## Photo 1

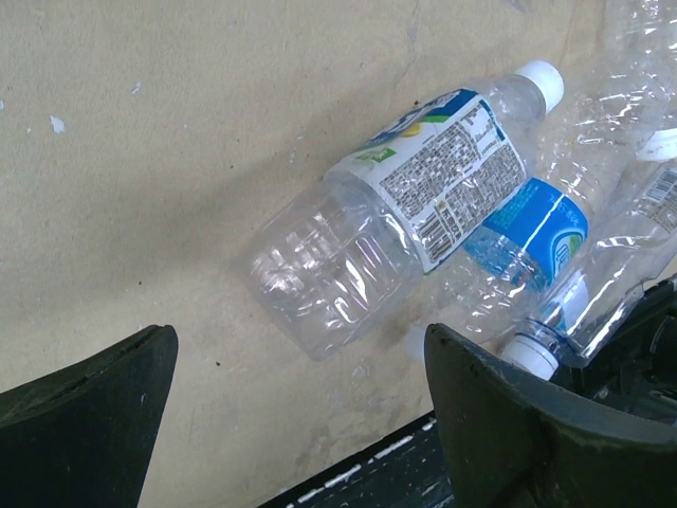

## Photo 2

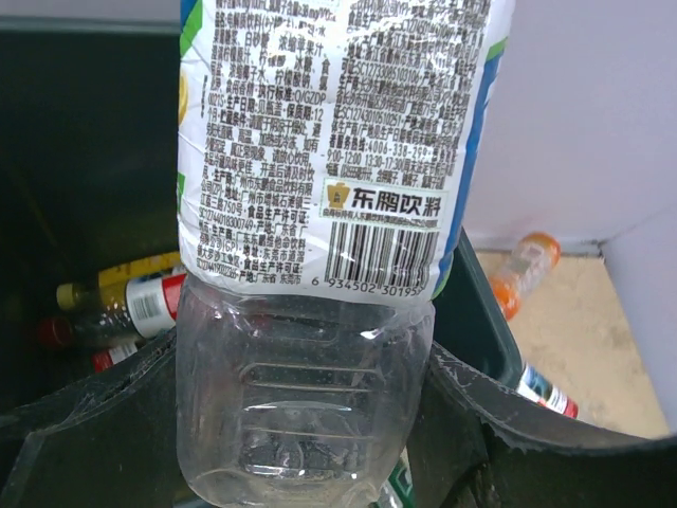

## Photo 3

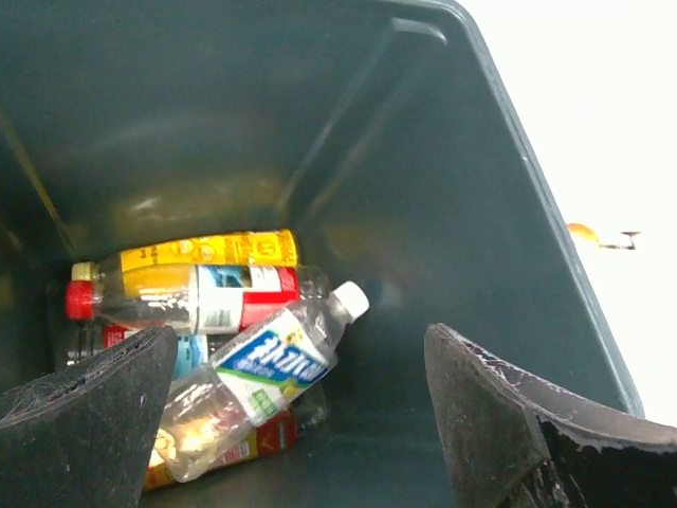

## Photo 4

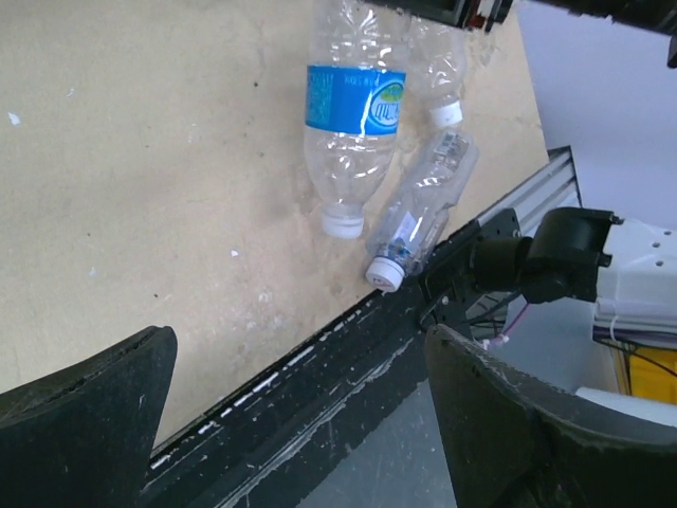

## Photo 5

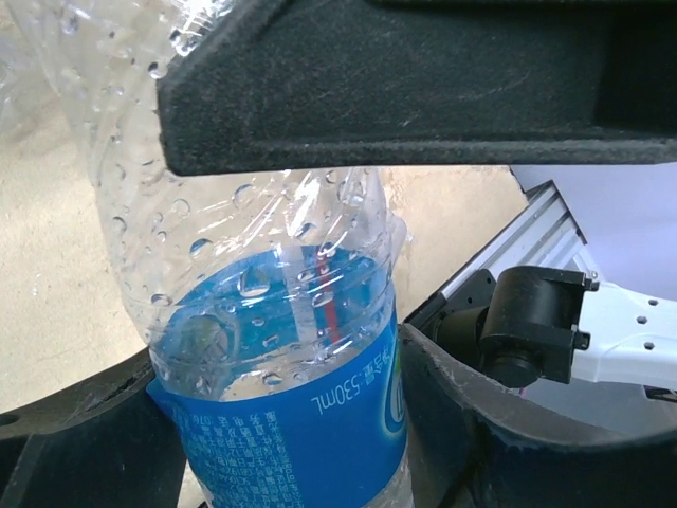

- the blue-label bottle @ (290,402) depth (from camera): 8.8cm.
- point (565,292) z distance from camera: 34.9cm.
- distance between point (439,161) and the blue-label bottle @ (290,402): 5.3cm.
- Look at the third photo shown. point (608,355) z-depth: 22.2cm.
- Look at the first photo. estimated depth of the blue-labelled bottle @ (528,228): 24.2cm.
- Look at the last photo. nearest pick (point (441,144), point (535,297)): Point (441,144).
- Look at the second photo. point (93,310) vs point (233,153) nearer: Point (233,153).
